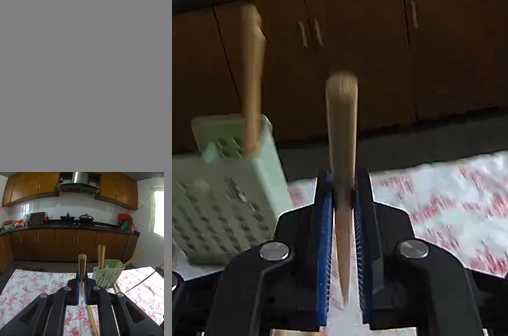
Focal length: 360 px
Between the holder at (216, 195) and pixel (283, 71), the one closer to the camera is the holder at (216, 195).
In this image, the depth of pixel (393, 55) is roughly 138 cm.
By my estimate, pixel (358, 131) is 162 cm from the camera.
Between pixel (358, 131) and the holder at (216, 195), the distance is 135 cm.
In this photo, of pixel (296, 293) and pixel (371, 2), the more distant one is pixel (371, 2).
Pixel (474, 153) has a depth from the camera of 140 cm.
The distance separating pixel (287, 28) and pixel (296, 293) is roughly 139 cm.
